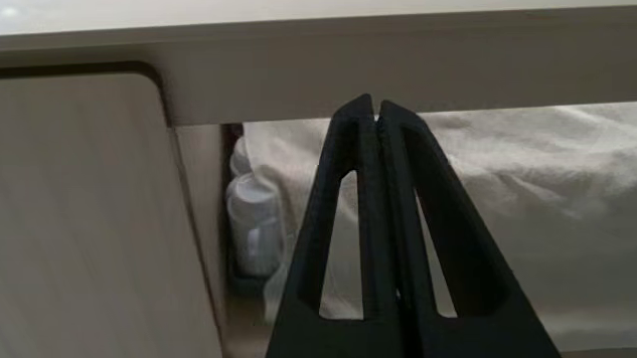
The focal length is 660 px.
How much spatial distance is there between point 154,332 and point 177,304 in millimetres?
66

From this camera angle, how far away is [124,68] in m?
0.503

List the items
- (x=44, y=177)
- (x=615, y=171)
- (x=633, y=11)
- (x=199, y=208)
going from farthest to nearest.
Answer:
(x=615, y=171), (x=199, y=208), (x=44, y=177), (x=633, y=11)

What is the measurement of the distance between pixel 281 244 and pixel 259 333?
12.8cm

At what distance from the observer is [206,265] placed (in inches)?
27.68

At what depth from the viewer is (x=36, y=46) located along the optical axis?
48.5 cm

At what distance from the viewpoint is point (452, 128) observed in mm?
839

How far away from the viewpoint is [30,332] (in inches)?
29.75

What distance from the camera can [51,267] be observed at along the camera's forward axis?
0.672 metres

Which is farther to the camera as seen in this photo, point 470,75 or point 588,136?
point 588,136

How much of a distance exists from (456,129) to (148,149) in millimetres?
430

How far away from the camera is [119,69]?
0.503 m

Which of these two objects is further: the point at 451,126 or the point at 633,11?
the point at 451,126

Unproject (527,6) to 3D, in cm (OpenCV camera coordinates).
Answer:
(15.8, -13.1, 49.0)

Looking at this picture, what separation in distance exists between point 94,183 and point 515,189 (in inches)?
19.74

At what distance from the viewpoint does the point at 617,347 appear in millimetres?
858

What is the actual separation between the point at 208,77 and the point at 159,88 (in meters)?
0.040

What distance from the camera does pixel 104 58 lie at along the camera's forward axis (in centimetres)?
50.5

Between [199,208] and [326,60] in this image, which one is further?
[199,208]

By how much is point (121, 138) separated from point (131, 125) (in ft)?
0.060

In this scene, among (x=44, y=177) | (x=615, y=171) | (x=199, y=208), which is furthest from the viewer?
(x=615, y=171)

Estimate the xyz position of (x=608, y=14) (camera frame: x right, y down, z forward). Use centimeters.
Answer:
(22.1, -12.6, 49.4)

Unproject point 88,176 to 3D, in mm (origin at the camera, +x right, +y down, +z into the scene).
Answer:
(-203, -3, 578)
